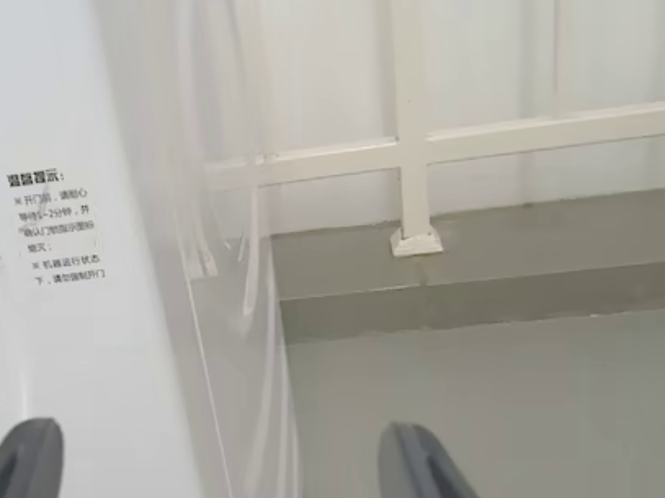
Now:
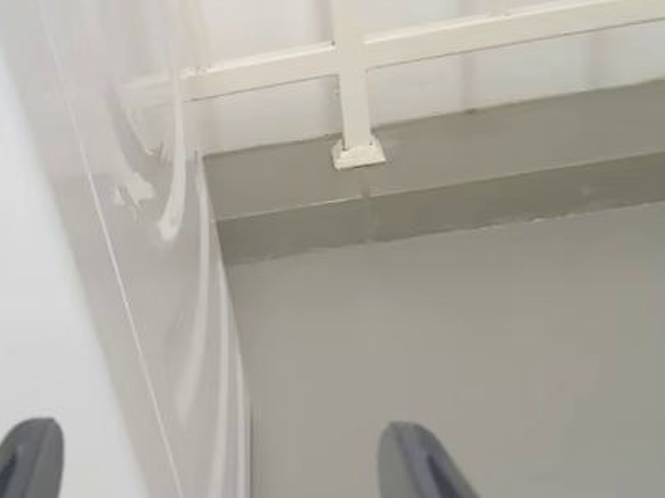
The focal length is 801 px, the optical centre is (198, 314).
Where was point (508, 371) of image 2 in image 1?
[561, 466]
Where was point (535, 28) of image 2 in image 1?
[593, 131]
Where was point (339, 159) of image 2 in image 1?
[397, 247]
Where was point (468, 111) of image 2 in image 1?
[525, 206]
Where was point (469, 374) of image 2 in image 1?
[521, 467]
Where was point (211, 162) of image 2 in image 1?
[276, 243]
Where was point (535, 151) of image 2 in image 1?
[591, 248]
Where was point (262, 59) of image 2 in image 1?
[327, 150]
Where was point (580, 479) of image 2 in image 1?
out of view
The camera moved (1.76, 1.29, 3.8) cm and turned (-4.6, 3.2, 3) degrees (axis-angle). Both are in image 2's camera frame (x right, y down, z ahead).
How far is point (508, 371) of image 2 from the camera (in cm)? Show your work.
Match in image 1: (561, 466)
Lens distortion: small
With the camera's turn undone = (561, 466) rotated by (4.6, -3.2, -3) degrees = (510, 380)
Shift in y = 380 - 371 = 9 px, too small to triangulate
Depth: about 77.9 cm
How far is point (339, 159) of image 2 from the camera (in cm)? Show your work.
Match in image 1: (397, 247)
Lens distortion: small
With the camera's turn undone = (397, 247) rotated by (4.6, -3.2, -3) degrees = (346, 174)
Shift in y = 174 - 159 = 15 px
Pixels from centre = 174 - 314 = -140 px
Depth = (focal length * move down - pixels from centre * move ahead) / shift = (801 * 1.29 - (-140) * 3.8) / 15 = (1033.29 - (-532)) / 15 = 1565.29 / 15 = 104.4 cm
